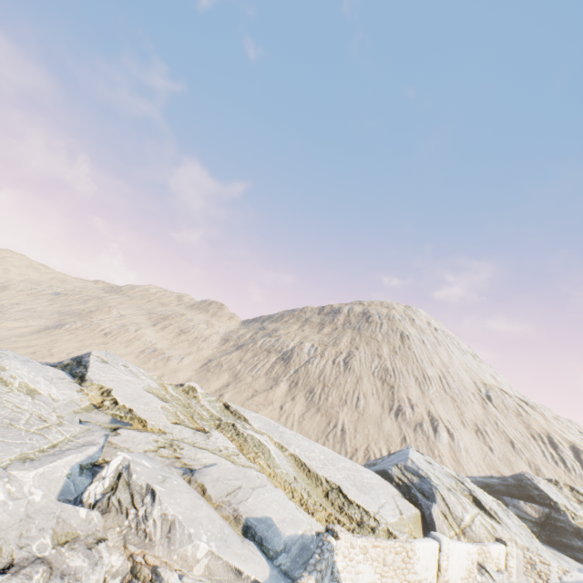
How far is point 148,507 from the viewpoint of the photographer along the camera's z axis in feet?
22.4

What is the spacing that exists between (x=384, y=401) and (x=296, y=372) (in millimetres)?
18067

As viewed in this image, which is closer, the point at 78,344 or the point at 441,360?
the point at 78,344

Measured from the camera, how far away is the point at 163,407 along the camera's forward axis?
1437 centimetres

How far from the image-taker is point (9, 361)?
468 inches

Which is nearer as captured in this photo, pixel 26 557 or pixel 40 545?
pixel 26 557

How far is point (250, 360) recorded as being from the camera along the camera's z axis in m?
66.9

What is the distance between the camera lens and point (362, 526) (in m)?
14.1

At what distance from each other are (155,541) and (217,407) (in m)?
10.9

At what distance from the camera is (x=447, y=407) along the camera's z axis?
5525 centimetres

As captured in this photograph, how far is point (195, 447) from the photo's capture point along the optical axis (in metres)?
12.8

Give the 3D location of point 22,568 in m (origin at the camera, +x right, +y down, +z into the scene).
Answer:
(-4.36, 4.50, 4.73)

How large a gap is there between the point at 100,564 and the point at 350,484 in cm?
1392

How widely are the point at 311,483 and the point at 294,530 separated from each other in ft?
21.4

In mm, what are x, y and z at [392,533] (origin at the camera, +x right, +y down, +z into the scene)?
(4918, 11817, 14242)

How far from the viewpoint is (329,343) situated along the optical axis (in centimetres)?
7338

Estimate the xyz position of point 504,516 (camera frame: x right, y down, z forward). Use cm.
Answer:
(1392, 1476, 1908)

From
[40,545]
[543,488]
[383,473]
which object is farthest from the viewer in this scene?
[543,488]

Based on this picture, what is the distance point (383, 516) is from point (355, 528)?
194cm

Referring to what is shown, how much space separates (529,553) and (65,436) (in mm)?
23335

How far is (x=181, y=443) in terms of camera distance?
499 inches

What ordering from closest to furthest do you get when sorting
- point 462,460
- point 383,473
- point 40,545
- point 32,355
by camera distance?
point 40,545, point 383,473, point 462,460, point 32,355
